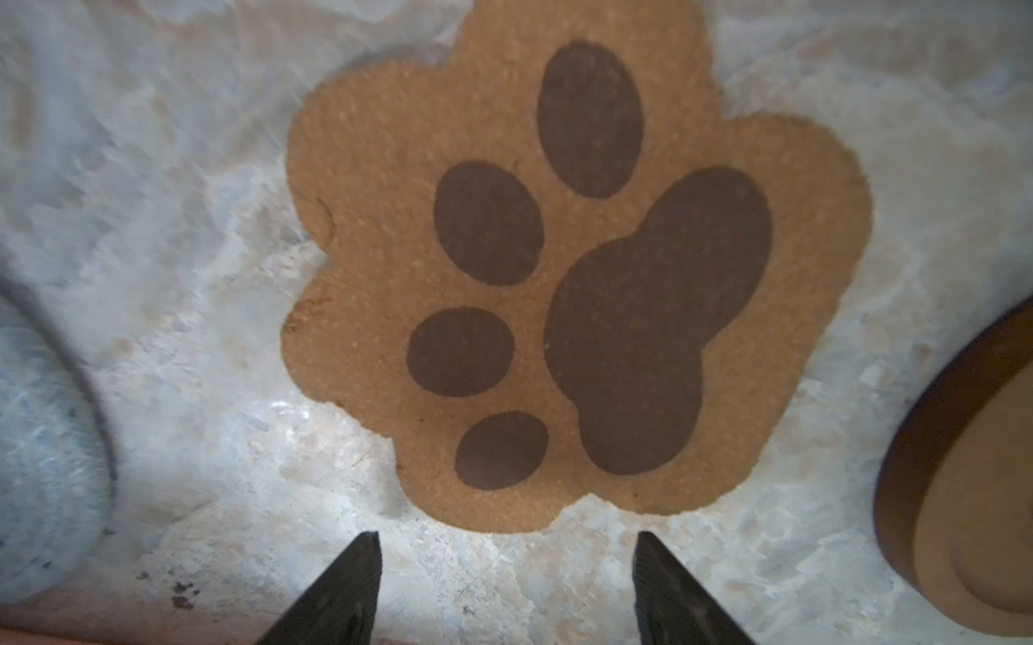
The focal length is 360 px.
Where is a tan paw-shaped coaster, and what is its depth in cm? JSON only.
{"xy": [577, 280], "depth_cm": 8.3}
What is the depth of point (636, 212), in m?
0.079
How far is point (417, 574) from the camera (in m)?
0.111
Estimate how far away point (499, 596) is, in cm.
11.4
